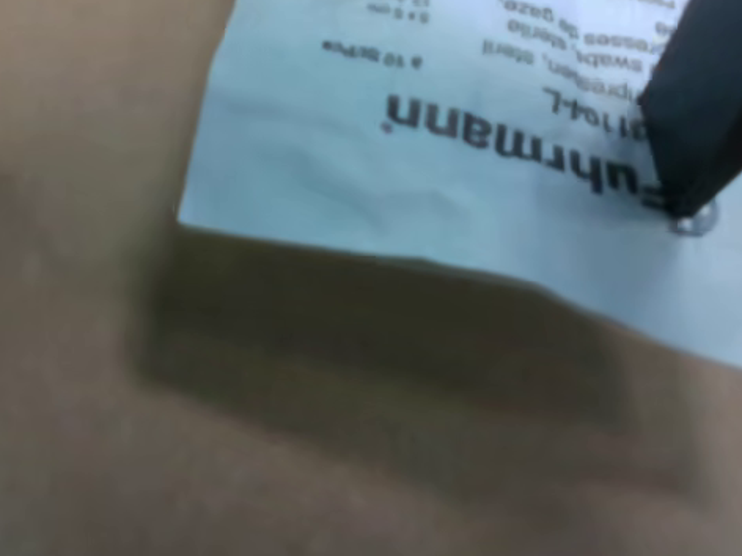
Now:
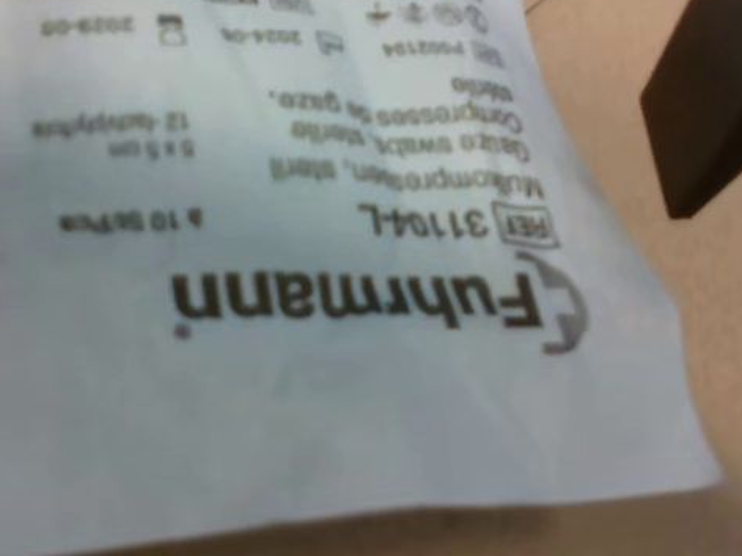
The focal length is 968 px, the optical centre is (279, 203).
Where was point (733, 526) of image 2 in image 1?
out of view
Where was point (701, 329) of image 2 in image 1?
out of view
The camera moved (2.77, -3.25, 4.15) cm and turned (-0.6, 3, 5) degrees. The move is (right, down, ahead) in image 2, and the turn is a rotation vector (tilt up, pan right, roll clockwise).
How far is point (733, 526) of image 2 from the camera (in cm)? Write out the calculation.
Same point in image 1: out of view, so can't triangulate
Depth ≈ 11.0 cm
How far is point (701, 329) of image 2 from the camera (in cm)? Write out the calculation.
Same point in image 1: out of view, so can't triangulate
Depth ≈ 12.5 cm
